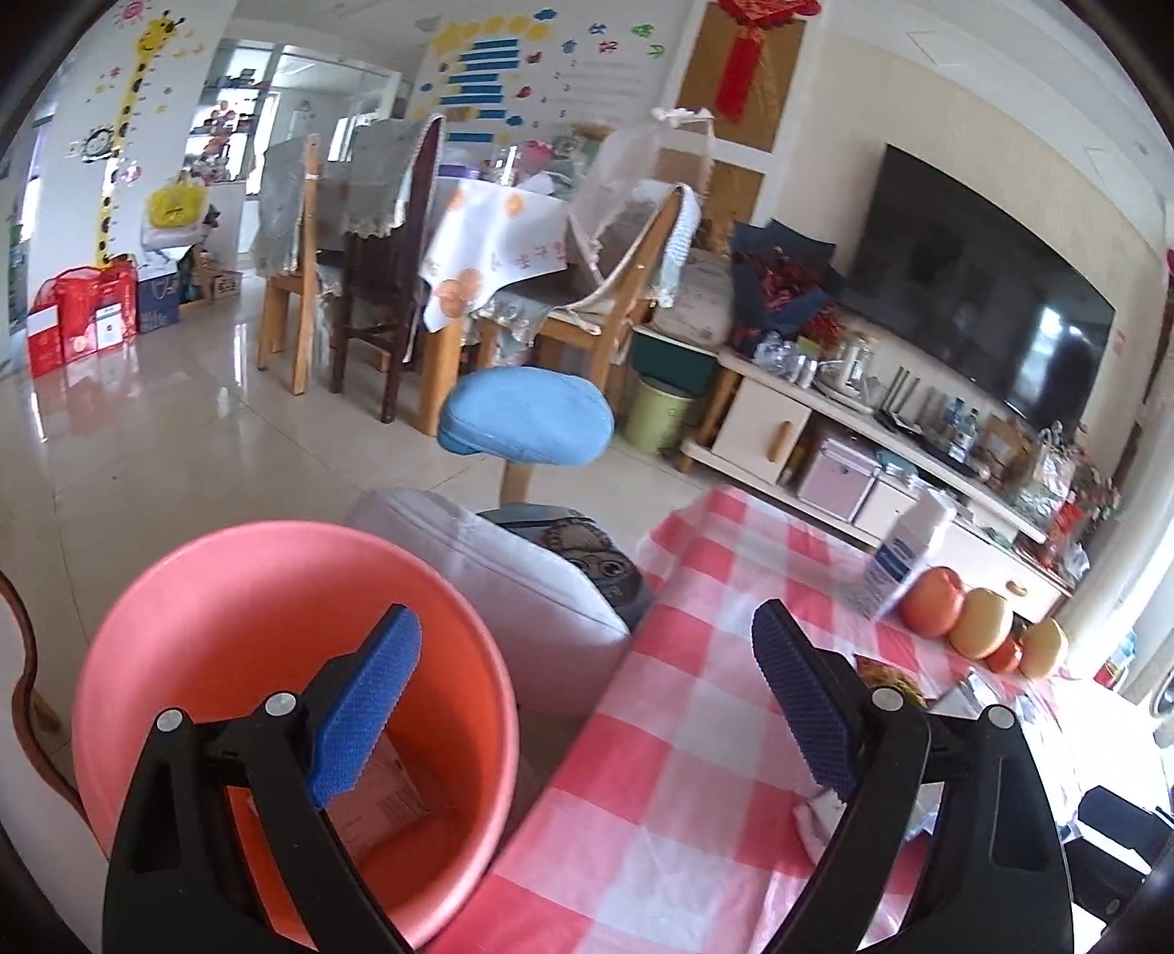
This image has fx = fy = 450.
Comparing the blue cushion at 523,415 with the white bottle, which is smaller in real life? white bottle
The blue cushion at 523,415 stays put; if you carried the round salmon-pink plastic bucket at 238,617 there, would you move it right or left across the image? right
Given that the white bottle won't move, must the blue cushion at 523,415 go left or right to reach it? right
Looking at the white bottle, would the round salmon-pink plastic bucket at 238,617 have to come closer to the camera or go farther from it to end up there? farther
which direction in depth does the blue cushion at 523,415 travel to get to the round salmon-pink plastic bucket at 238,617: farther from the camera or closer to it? closer
